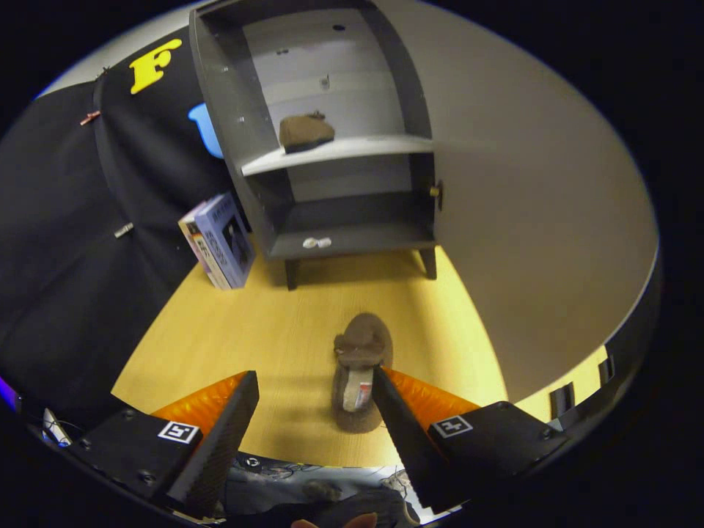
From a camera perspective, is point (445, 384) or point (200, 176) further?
point (200, 176)

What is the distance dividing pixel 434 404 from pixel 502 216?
21.0 centimetres

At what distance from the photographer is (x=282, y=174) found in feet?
1.959

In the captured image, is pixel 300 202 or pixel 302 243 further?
pixel 300 202

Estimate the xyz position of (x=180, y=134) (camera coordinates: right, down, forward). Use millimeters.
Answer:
(-534, -507, 524)

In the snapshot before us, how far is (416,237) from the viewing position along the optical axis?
1.550 ft

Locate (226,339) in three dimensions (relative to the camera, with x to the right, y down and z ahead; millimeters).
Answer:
(-270, 189, 448)

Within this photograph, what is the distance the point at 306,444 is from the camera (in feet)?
0.839

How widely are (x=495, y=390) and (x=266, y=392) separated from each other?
15.43 inches

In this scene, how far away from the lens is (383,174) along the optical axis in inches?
25.59

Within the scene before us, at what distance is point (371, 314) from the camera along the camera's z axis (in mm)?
437

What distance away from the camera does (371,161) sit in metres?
0.623

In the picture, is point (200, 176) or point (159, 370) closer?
point (159, 370)

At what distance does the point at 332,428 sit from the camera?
0.921 feet

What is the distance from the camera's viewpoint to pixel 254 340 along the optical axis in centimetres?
44.2

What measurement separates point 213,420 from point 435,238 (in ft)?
1.514

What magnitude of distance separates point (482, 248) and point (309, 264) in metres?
0.459
